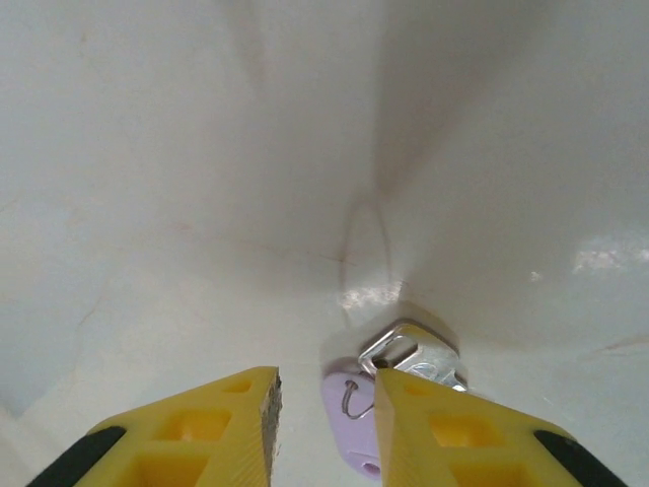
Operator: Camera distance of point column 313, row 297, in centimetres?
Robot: It's 10.7cm away.
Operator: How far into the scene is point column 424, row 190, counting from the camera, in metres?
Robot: Somewhere near 0.083m.
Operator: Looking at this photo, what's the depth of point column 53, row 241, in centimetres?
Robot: That's 13.3cm.
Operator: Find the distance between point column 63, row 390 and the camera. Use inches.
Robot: I'd estimate 7.2in.
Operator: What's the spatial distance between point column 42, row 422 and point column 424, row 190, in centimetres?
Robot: Somewhere around 23.5cm.
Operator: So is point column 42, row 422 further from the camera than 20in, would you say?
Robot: no
